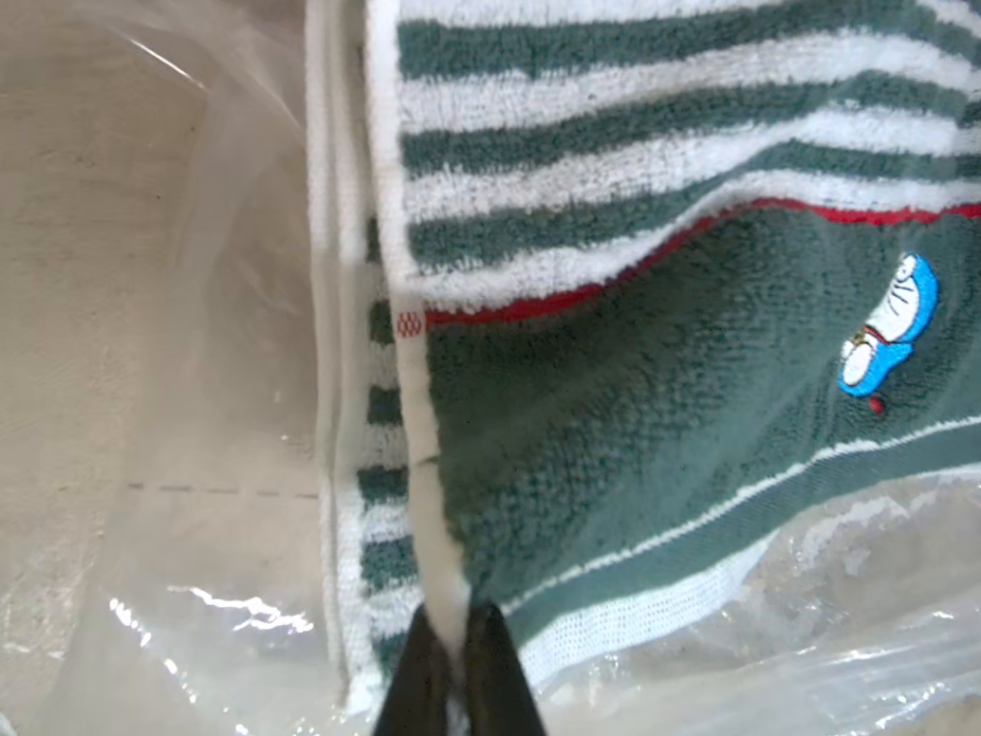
How close are the fingertips to the striped towel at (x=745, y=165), distance-wise?
10.3 centimetres

